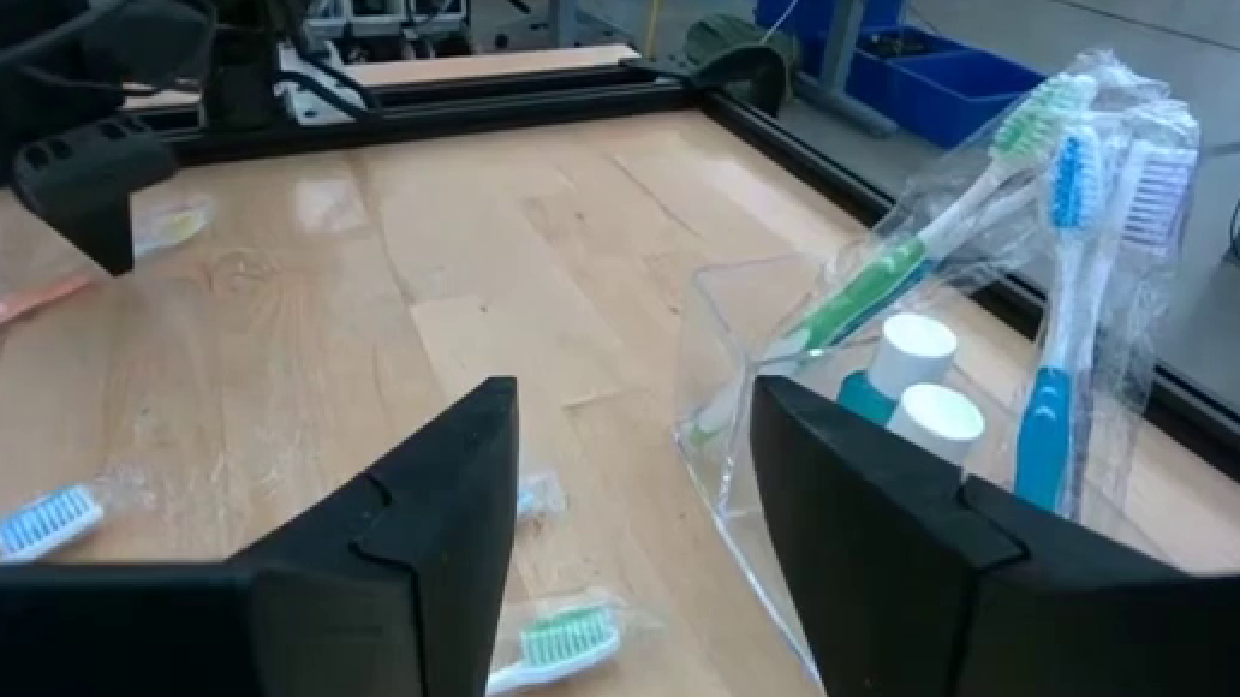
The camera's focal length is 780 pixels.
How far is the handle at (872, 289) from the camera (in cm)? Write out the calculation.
Real size ≈ 5.0 cm
Edge pixels: (805, 342), (924, 248)
Size in the image = √((924 - 805)² + (342 - 248)²) = 152 px
Depth = focal length · real size / size in the image = 780 · 5.0 / 152 = 25.7 cm
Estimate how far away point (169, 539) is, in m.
0.278
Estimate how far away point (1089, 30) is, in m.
3.925
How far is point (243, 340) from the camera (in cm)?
37.7
